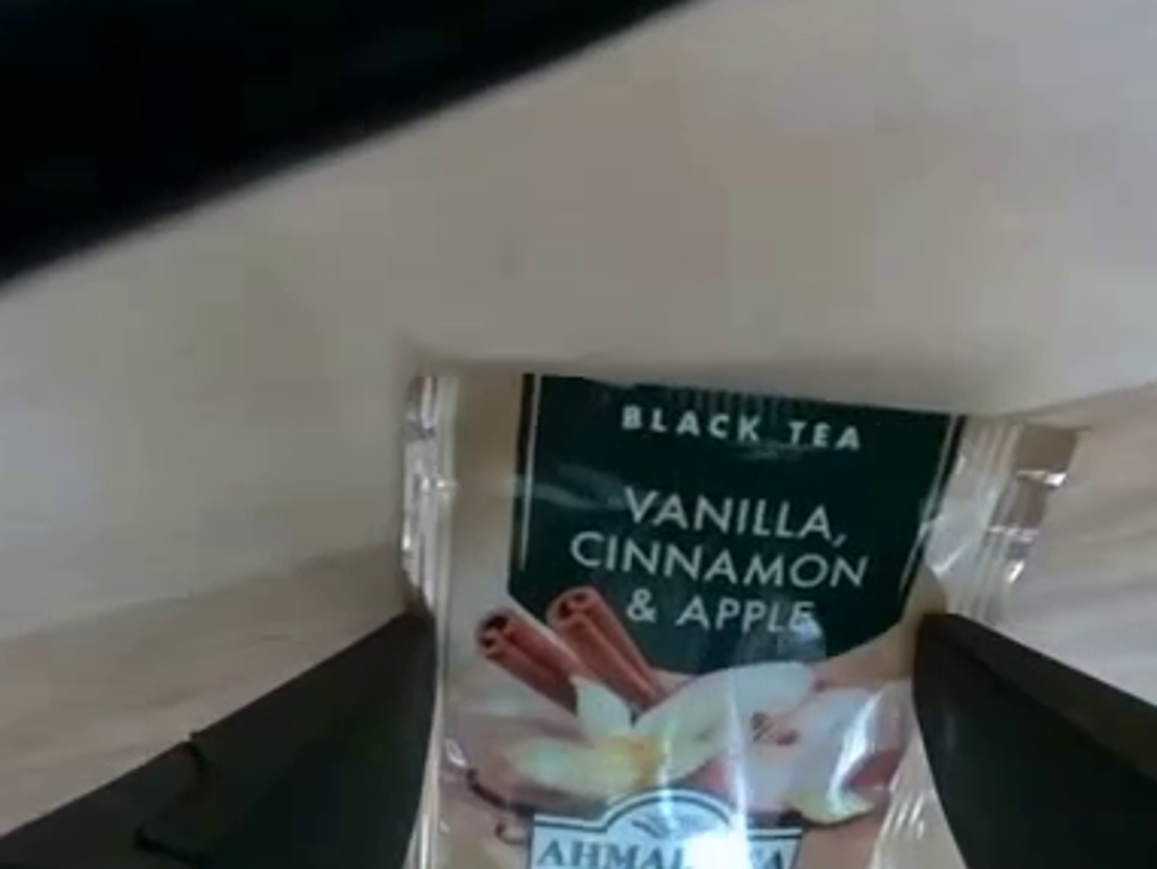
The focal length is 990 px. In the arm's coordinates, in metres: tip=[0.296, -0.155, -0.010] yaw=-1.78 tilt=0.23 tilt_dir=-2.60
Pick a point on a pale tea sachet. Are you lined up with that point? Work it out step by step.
Pale tea sachet: pixel (675, 685)
Going straight down, the gripper lands at: (679, 666)
Error right in the image ≈ -0.001 m
Error up in the image ≈ -0.001 m
Image right, in the arm's axes = (cos(yaw), sin(yaw)) = (cos(-1.78), sin(-1.78)) = (-0.208, -0.978)
Image up, in the arm's axes = (-sin(yaw), cos(yaw)) = (0.978, -0.208)
Move = error right × image right + error up × image up = -0.001 × (-0.208, -0.978) + (-0.001) × (0.978, -0.208) = (-0.001, 0.001) m
New position = tip + move = (0.296, -0.155) + (-0.001, 0.001) = (0.295, -0.154) m
Length of the move = √((-0.001)² + 0.001²) = 0.001 m
Lined up (within 0.02 m)? 0.001 < 0.02, so yes
